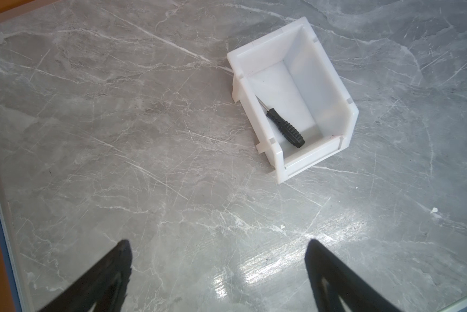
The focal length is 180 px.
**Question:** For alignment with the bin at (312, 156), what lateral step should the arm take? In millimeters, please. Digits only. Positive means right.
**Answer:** 129

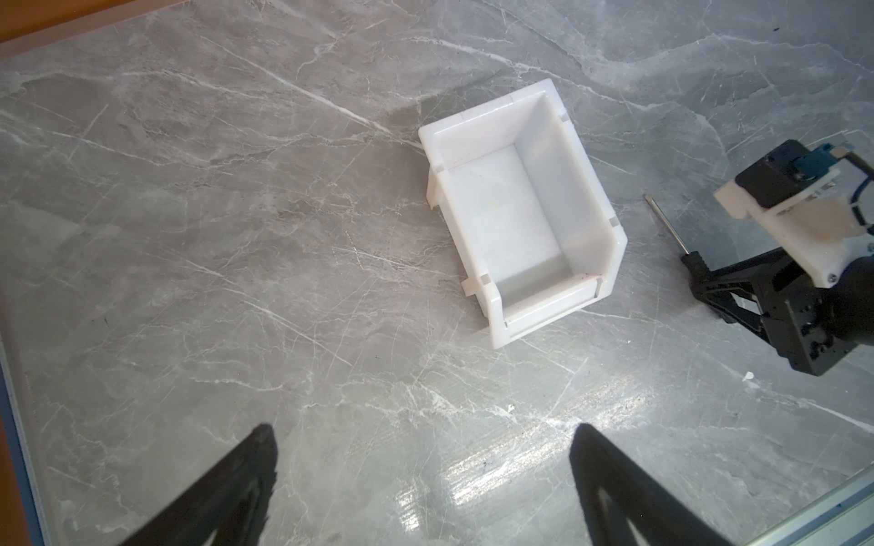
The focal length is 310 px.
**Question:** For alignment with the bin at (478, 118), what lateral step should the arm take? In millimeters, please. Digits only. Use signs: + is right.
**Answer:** 40

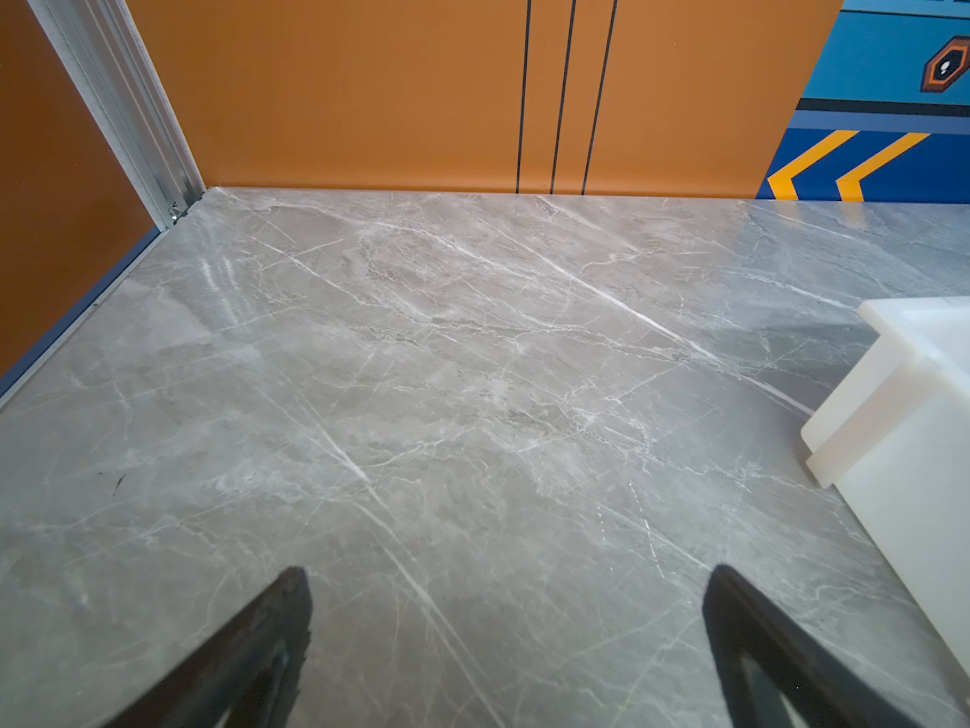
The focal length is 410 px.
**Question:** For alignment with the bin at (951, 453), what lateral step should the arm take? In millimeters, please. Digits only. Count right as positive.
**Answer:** 156

